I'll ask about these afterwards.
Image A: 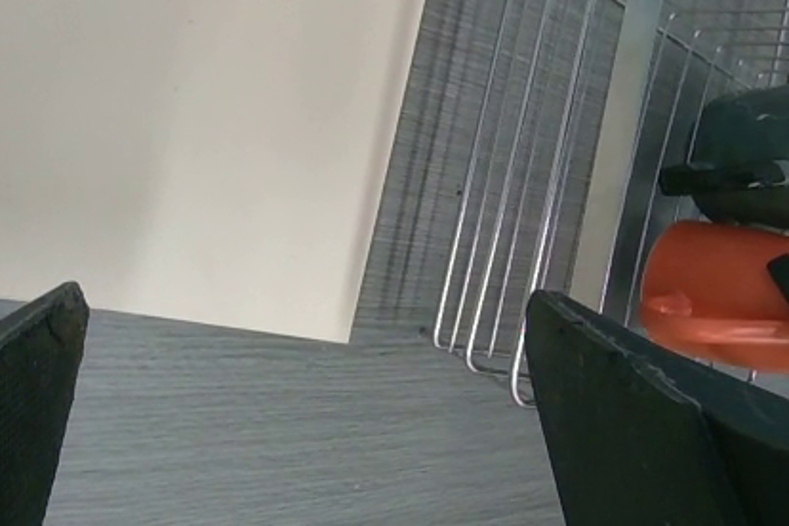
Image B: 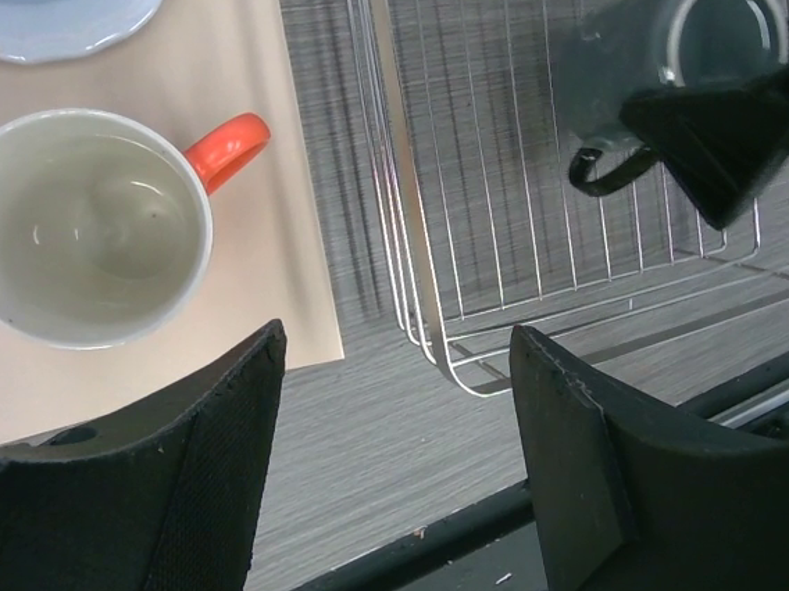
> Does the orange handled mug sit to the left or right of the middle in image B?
left
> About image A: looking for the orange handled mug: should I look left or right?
right
